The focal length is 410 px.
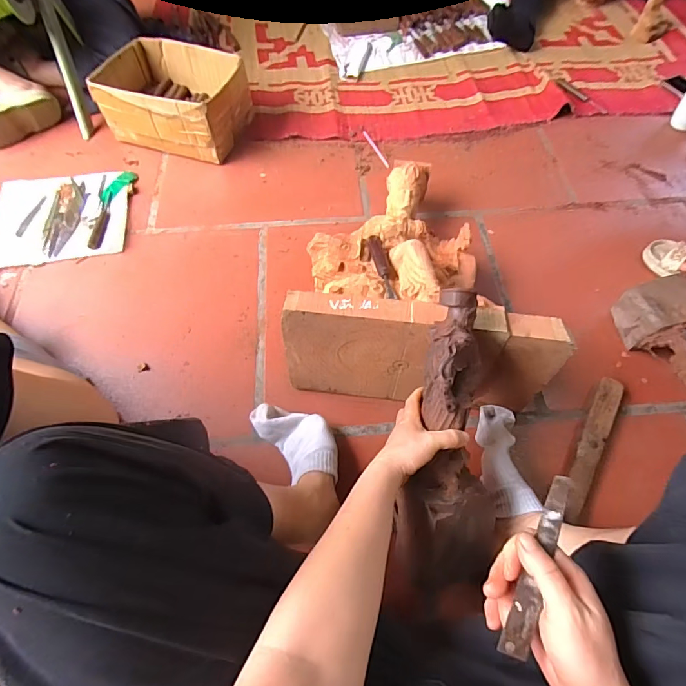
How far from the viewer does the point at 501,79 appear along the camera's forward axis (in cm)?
125.1

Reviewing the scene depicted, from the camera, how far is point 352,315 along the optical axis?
569mm

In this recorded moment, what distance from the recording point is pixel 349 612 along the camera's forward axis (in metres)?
0.320

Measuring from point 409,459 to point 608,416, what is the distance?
45.1 centimetres

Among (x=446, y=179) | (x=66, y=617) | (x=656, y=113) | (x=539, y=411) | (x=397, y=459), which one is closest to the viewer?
(x=66, y=617)

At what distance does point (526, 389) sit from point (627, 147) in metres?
0.878

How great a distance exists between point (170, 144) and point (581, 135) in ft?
3.619

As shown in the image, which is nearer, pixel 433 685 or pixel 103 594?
pixel 103 594

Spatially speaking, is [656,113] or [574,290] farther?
[656,113]

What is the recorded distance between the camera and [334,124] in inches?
44.84

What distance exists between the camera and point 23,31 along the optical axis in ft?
3.845

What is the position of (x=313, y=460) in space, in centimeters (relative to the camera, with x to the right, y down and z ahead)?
(-4.6, 17.9, 62.4)

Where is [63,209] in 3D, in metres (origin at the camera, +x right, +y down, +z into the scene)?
(-0.670, -0.319, 0.983)

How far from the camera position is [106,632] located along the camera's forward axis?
257 millimetres

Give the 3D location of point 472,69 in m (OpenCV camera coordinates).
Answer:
(0.407, -0.858, 1.286)

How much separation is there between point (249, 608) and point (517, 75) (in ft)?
4.991

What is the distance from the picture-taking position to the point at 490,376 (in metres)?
0.641

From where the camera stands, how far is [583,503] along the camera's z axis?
626mm

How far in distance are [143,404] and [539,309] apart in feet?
2.698

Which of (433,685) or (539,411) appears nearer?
(433,685)

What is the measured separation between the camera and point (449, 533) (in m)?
0.482

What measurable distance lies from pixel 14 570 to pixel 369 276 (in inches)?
22.94

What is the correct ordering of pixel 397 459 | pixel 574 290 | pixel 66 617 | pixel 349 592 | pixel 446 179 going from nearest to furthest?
pixel 66 617 < pixel 349 592 < pixel 397 459 < pixel 574 290 < pixel 446 179
